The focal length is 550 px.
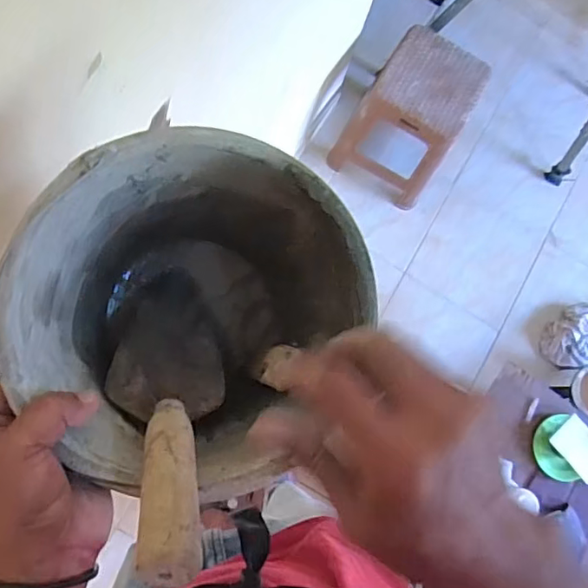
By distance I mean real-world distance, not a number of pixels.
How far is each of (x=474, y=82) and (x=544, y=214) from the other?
27.72 inches

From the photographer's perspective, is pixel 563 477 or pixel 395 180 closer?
pixel 563 477

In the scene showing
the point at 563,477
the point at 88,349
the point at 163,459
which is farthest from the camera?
the point at 563,477

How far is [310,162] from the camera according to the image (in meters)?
1.84

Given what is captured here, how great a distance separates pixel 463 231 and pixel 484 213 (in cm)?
10.3

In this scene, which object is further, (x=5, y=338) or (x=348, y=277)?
(x=348, y=277)

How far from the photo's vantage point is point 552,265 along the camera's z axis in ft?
6.57

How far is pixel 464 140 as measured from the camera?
6.761 feet

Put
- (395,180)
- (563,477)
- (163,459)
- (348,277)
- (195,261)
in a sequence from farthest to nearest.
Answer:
(395,180)
(563,477)
(195,261)
(348,277)
(163,459)

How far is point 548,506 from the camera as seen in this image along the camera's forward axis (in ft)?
4.89

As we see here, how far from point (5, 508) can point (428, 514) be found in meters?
0.23

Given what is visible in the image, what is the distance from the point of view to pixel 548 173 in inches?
78.87

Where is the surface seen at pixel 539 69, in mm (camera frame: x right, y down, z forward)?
(901, -822, 2014)

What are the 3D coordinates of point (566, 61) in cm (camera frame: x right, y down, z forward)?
(102.7, -87.7, 206.9)

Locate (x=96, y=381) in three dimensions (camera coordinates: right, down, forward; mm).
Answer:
(-153, 68, 426)

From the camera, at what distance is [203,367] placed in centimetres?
46.1

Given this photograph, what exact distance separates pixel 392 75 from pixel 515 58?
2.984ft

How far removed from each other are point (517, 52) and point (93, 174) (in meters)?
2.22

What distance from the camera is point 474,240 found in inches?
77.48

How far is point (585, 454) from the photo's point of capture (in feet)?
4.55

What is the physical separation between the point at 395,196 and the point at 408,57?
488 mm

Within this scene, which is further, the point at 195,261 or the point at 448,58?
the point at 448,58

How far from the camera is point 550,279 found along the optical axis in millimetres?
1996
